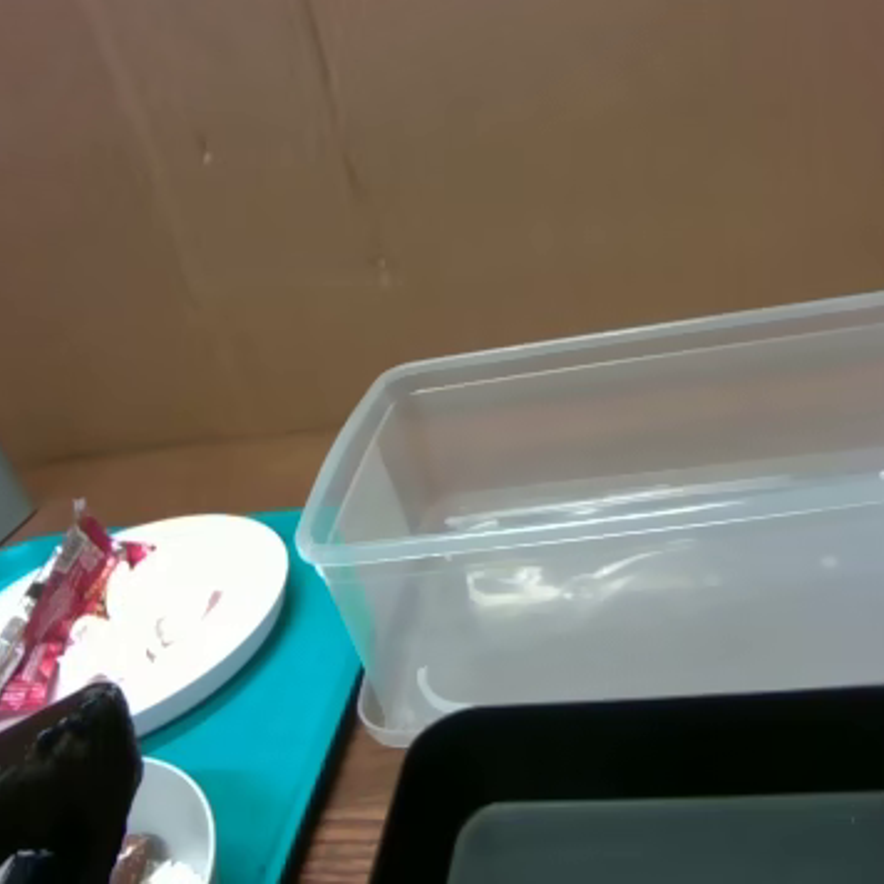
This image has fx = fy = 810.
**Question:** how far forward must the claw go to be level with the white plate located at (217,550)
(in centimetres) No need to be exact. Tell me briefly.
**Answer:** Looks like 33 cm.

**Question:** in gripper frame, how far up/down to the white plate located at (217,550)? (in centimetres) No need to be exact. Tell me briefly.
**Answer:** Move 19 cm down.

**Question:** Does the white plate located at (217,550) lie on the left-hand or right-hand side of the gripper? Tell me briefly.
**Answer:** Confirmed: left.

